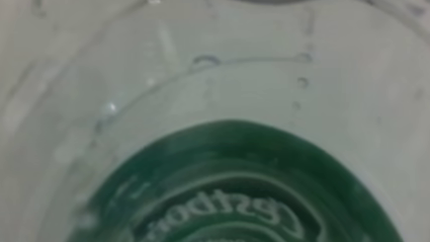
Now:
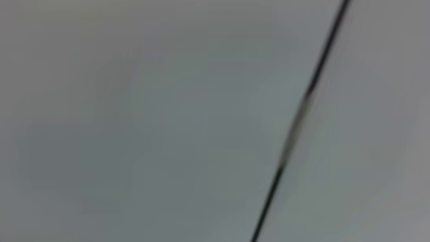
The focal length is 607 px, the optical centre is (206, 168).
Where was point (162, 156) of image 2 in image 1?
out of view
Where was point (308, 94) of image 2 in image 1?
out of view
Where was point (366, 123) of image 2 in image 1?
out of view
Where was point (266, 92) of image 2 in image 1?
out of view
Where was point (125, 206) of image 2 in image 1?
out of view
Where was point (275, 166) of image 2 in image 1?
out of view
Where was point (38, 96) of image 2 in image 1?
out of view
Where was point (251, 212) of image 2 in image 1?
out of view
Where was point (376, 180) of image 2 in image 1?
out of view
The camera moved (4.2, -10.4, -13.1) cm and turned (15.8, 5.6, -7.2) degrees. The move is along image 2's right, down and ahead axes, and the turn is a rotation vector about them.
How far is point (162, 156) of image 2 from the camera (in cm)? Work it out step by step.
Same point in image 1: out of view, so can't triangulate
Depth by eye ≈ 37.9 cm
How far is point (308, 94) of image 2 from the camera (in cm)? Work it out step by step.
Same point in image 1: out of view, so can't triangulate
Depth by eye ≈ 32.9 cm
